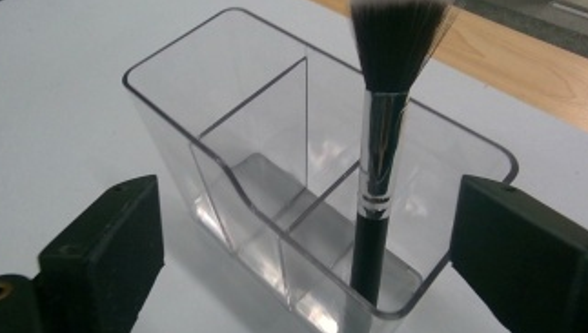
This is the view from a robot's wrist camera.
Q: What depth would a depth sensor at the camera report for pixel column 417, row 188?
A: Around 16.3 cm.
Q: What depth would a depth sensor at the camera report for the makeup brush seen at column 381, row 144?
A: Around 12.9 cm.
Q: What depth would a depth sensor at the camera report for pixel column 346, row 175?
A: Around 14.4 cm.
